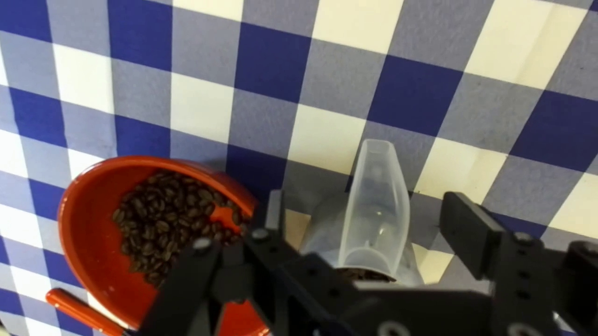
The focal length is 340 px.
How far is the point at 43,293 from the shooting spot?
1.216 ft

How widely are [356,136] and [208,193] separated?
0.377 ft

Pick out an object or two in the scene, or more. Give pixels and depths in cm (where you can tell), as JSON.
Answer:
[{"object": "clear cup", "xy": [376, 219]}, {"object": "red bowl", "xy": [93, 228], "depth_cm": 25.5}]

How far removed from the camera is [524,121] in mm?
206

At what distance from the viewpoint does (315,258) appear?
0.099m

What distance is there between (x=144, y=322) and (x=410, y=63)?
18.7cm

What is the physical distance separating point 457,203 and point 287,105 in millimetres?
123

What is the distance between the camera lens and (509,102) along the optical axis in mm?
203

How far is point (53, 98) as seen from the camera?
255 millimetres

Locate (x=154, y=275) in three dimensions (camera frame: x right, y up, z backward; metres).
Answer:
(-0.117, -0.088, -0.280)

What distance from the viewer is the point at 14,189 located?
30.6cm

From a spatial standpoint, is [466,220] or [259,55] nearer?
[466,220]

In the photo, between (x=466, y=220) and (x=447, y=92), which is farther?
(x=447, y=92)

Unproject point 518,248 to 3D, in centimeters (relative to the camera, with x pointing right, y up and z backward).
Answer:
(7.4, -2.7, -11.5)

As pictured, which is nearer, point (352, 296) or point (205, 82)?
point (352, 296)

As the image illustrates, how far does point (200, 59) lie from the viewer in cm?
22.3

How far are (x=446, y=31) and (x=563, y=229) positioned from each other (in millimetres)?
159

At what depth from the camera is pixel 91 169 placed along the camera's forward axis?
0.205 meters
